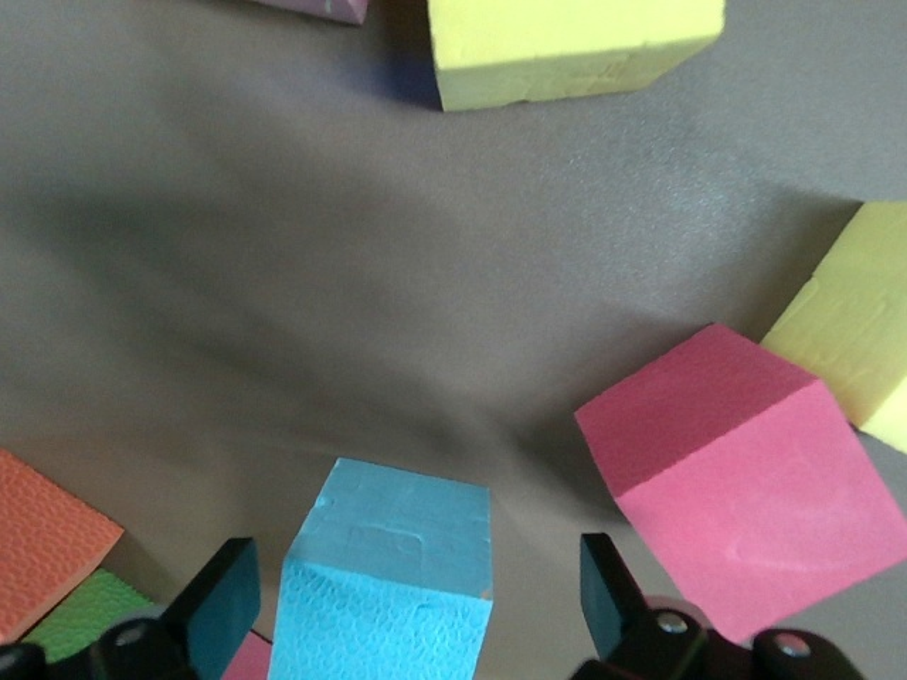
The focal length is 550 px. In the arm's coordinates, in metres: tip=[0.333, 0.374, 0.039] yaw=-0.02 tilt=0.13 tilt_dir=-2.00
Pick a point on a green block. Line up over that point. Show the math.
Green block: at (102, 601)
Spot straight below the gripper: (420, 541)
Gap right in the image: about -0.127 m
Gap up in the image: about -0.048 m
Image right, in the arm's axes = (cos(yaw), sin(yaw)) = (cos(-0.02), sin(-0.02)) = (1.000, -0.020)
Image up, in the arm's axes = (-sin(yaw), cos(yaw)) = (0.020, 1.000)
Move = gap right * image right + gap up * image up = -0.127 * (1.000, -0.020) + (-0.048) * (0.020, 1.000) = (-0.128, -0.045) m
New position = tip + move = (0.333, 0.374) + (-0.128, -0.045) = (0.205, 0.329) m
Length of the move = sqrt((-0.128)^2 + (-0.045)^2) = 0.136 m
Lined up before moving (within 0.02 m)? 0.136 >= 0.02, so no
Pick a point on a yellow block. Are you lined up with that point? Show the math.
Yellow block: at (502, 50)
Spot straight below the gripper: (420, 541)
Gap right in the image: about 0.022 m
Gap up in the image: about 0.130 m
Image right, in the arm's axes = (cos(yaw), sin(yaw)) = (cos(-0.02), sin(-0.02)) = (1.000, -0.020)
Image up, in the arm's axes = (-sin(yaw), cos(yaw)) = (0.020, 1.000)
Move = gap right * image right + gap up * image up = 0.022 * (1.000, -0.020) + 0.130 * (0.020, 1.000) = (0.025, 0.130) m
New position = tip + move = (0.333, 0.374) + (0.025, 0.130) = (0.358, 0.504) m
Length of the move = sqrt(0.025^2 + 0.130^2) = 0.132 m
Lined up (within 0.02 m)? 0.132 >= 0.02, so no
